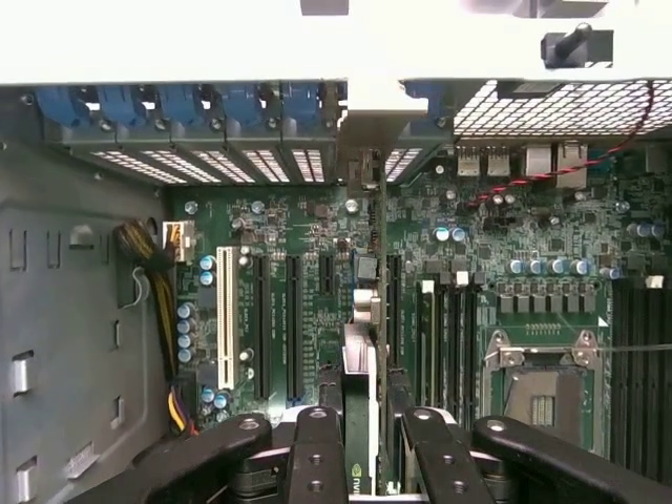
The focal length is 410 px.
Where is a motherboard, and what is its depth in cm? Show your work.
Location: (500, 320)
Endpoints: (181, 318), (613, 304)
Size in the image = √((613 − 181)² + (318 − 304)²) = 432 px
Actual size ≈ 27.1 cm
Distance = focal length × actual size ÷ size in the image = 410 × 27.1 ÷ 432 = 25.7 cm
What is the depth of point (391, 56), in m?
0.11
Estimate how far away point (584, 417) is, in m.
0.26
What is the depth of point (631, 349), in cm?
22.9
